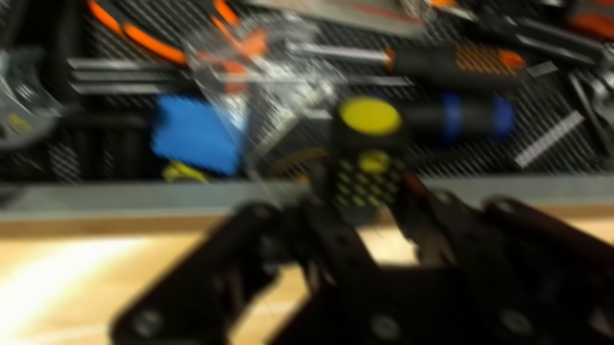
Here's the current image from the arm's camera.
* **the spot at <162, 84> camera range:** 27.4 centimeters
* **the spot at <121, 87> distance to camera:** 26.9 centimeters
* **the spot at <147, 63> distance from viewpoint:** 27.1 centimeters
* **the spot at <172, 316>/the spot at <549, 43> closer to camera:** the spot at <172, 316>
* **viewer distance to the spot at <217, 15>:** 26.7 centimeters
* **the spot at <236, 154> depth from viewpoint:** 30.1 centimeters
